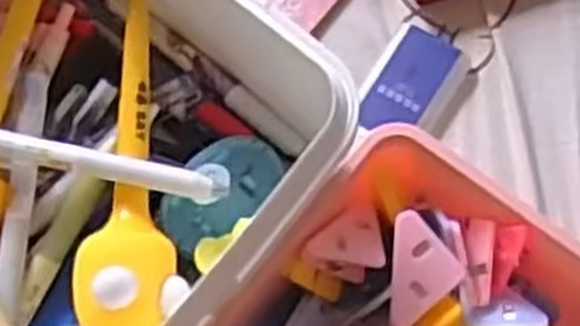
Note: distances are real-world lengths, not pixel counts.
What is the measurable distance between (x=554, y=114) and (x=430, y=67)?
67 mm

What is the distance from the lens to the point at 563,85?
1.626 feet

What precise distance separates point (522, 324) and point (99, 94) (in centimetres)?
21.9

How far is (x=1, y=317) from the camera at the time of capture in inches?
16.69

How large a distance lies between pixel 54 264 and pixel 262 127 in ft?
0.364

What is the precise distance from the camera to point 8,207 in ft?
1.482

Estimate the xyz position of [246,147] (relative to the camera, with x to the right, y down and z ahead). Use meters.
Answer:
(-0.019, -0.007, 0.454)

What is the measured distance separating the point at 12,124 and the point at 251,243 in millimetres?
148

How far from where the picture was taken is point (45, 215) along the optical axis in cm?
46.2

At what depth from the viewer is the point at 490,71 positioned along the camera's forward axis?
504 millimetres

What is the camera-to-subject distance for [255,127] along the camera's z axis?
0.476 m

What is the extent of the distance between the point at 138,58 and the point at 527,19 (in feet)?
0.655

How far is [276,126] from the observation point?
475 millimetres

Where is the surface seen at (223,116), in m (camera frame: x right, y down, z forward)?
(-0.031, -0.022, 0.483)

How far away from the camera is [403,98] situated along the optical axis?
0.500 meters

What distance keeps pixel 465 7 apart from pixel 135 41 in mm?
171

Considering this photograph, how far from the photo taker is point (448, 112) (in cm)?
50.5

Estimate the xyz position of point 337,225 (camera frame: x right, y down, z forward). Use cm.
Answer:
(2.2, 2.8, 45.3)
